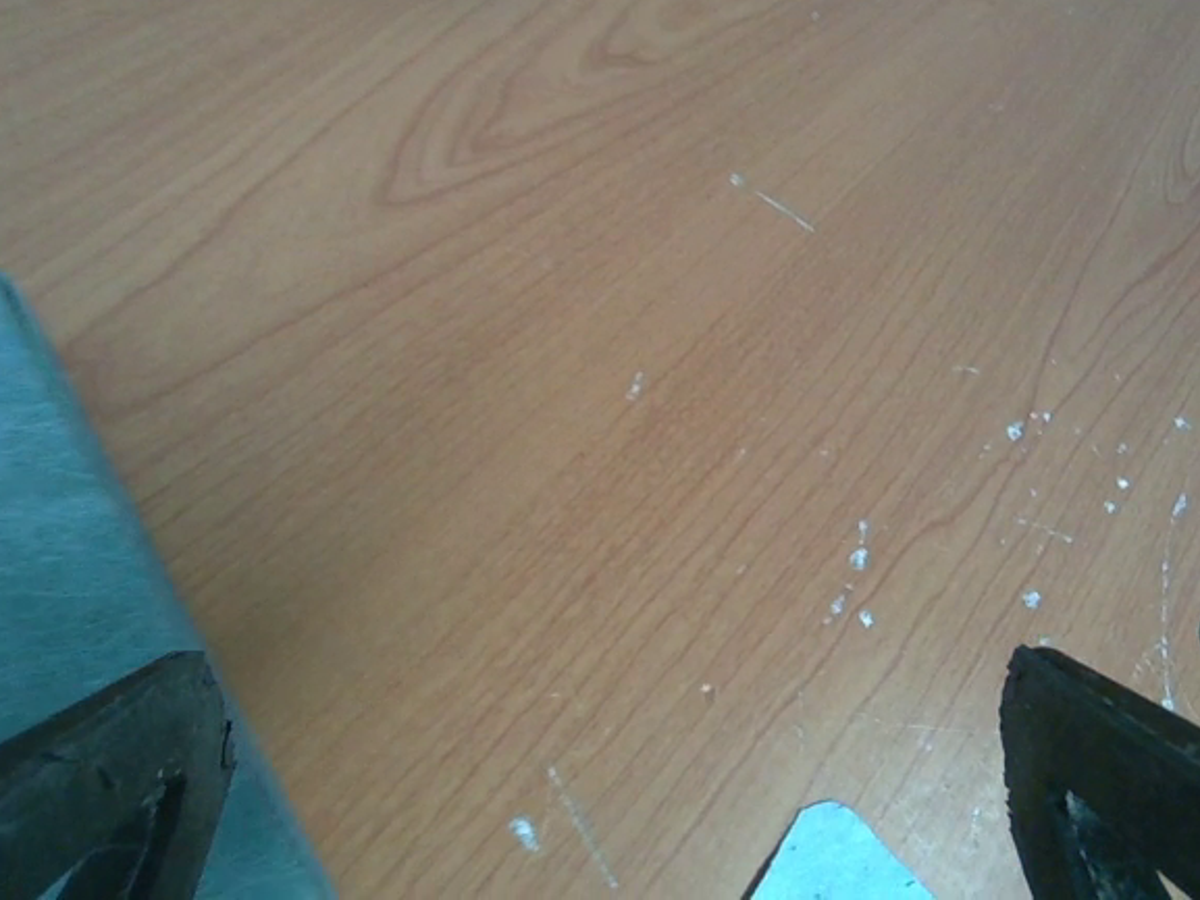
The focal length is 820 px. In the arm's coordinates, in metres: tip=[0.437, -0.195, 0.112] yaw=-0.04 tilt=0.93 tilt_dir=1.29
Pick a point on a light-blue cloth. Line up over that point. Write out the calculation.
Light-blue cloth: pixel (57, 597)
Where the gripper would land: (475, 750)
Offset right in the picture ≈ -0.080 m
Offset up in the picture ≈ 0.021 m
Picture right, in the arm's axes = (cos(yaw), sin(yaw)) = (cos(-0.04), sin(-0.04)) = (0.999, -0.040)
Picture up, in the arm's axes = (-sin(yaw), cos(yaw)) = (0.040, 0.999)
Move = offset right × picture right + offset up × picture up = -0.080 × (0.999, -0.040) + 0.021 × (0.040, 0.999) = (-0.079, 0.024) m
Target = tip + move = (0.437, -0.195) + (-0.079, 0.024) = (0.358, -0.171) m
Distance to move = √((-0.079)² + 0.024²) = 0.083 m
Already lined up (within 0.02 m)? 0.083 ≥ 0.02, so no
